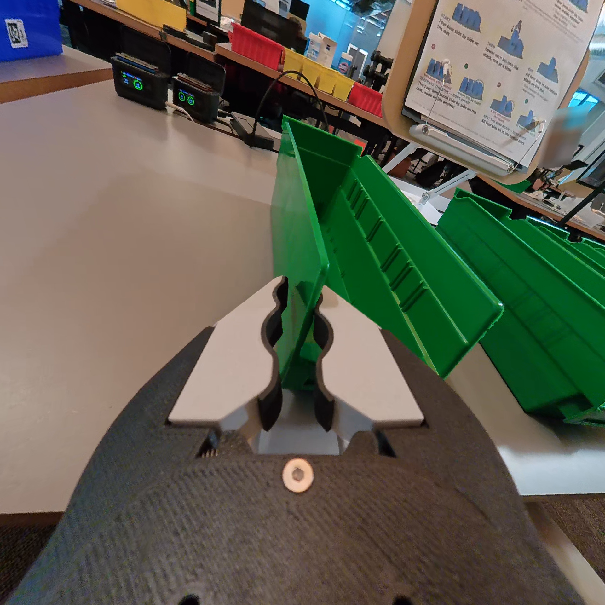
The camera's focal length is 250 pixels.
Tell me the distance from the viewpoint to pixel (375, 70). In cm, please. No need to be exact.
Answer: 179 cm
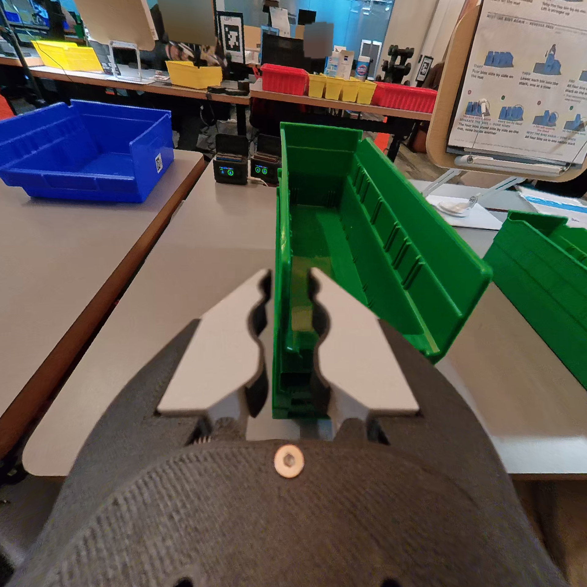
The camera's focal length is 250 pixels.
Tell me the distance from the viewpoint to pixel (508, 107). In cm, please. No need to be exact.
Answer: 44 cm
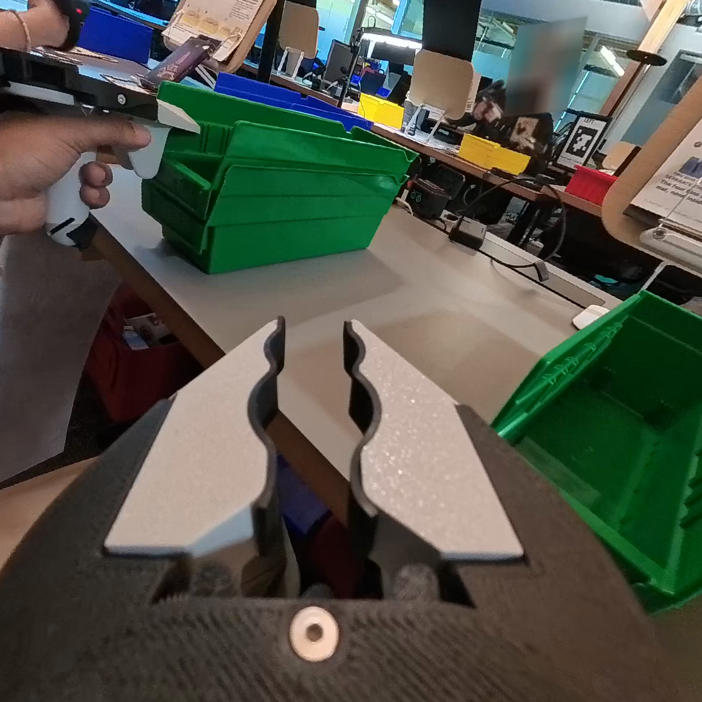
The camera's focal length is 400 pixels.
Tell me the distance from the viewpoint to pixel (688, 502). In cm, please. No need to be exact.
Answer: 23 cm
